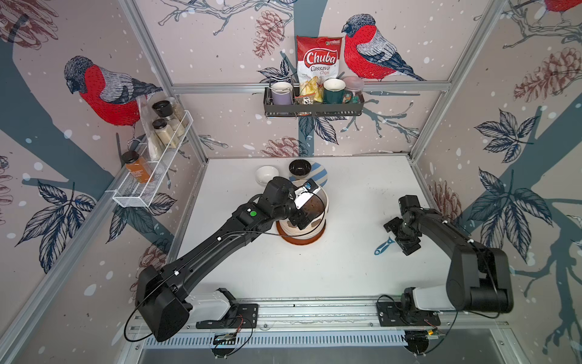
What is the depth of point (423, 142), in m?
1.180
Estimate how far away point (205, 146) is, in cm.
121.7
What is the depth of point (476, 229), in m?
0.852
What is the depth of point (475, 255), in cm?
47.5
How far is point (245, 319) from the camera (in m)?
0.732
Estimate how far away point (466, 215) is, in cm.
89.9
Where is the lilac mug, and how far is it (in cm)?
(282, 91), 80.0 cm
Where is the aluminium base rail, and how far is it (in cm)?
(314, 313), 75.8 cm
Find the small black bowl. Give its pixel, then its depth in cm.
(299, 167), 113.7 cm
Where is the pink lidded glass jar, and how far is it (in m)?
(356, 89), 0.850 m
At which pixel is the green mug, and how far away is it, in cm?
(332, 92), 81.1 cm
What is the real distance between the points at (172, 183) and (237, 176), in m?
0.297
